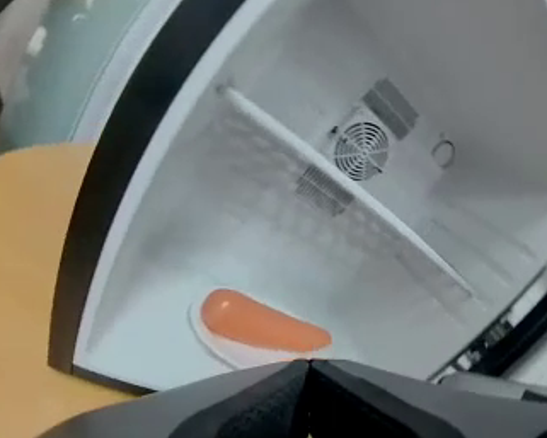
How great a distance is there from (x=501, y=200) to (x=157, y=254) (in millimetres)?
464

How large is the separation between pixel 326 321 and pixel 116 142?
39.9cm

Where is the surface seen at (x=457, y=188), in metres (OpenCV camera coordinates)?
(0.291, -0.053, 0.348)

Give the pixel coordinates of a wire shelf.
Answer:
[348, 208]

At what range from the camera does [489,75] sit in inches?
7.25

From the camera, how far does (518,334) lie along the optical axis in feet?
0.648

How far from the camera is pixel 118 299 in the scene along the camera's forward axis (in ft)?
0.715

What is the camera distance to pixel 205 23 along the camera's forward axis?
0.089m

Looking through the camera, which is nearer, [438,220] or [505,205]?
[505,205]

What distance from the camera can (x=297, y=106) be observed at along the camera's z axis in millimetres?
297

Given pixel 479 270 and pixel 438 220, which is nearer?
pixel 479 270

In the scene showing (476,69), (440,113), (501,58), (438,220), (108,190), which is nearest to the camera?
(108,190)

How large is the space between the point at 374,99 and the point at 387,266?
0.269 metres

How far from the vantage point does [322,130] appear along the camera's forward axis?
0.312m

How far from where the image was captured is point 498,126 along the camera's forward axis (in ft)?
0.769

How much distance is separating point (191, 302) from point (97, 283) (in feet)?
0.500

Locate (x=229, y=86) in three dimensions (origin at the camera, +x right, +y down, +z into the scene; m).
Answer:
(-0.025, -0.073, 0.135)

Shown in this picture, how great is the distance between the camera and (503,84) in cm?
17.8
